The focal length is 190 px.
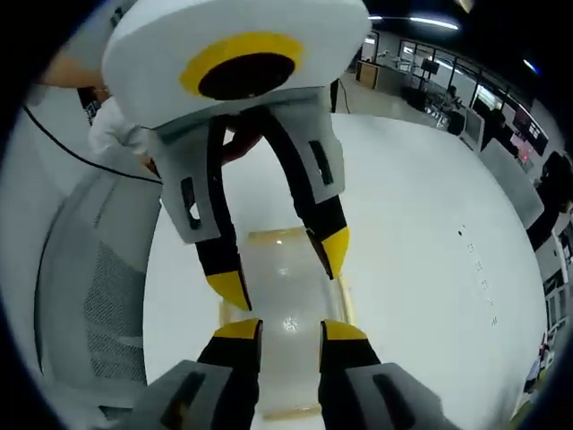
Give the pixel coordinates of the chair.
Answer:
(98, 296)

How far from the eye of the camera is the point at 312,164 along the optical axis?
9.7 cm

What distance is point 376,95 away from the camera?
9.575 feet

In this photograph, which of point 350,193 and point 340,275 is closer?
point 340,275

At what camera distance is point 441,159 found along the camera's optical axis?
41.7cm

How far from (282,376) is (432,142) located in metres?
0.77

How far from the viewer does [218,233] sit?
100mm

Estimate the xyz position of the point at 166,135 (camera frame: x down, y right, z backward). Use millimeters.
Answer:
(-43, -57, -66)

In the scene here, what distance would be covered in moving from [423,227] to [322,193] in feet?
0.94

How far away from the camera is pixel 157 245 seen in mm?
266

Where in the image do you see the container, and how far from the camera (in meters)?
(282, 309), 0.217 meters

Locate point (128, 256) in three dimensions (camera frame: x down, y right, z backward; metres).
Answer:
(0.053, -0.303, -0.261)

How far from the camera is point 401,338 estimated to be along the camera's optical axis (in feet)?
0.61

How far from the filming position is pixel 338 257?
0.430ft

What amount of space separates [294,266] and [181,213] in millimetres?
181

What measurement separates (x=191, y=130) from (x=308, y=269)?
0.21 meters

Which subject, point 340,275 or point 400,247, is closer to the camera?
point 340,275

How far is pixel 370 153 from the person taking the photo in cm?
39.4
